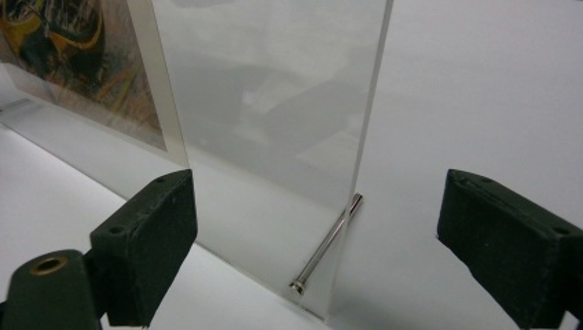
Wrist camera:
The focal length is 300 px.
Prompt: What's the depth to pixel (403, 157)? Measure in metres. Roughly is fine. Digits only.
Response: 0.19

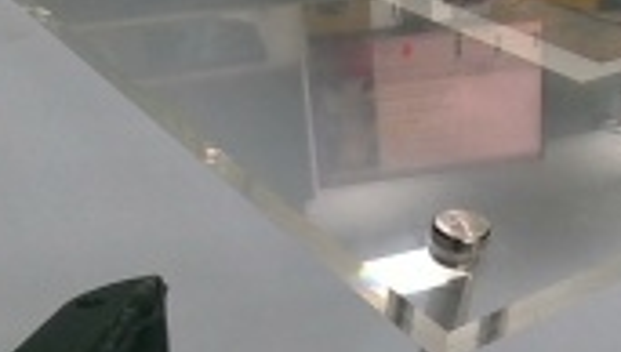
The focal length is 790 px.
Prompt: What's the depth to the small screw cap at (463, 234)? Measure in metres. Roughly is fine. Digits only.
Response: 0.11

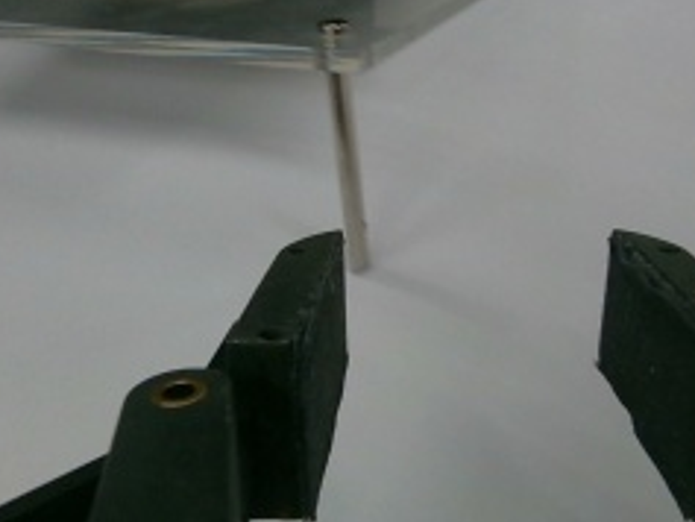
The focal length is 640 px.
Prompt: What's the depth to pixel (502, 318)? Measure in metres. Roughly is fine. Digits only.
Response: 0.17

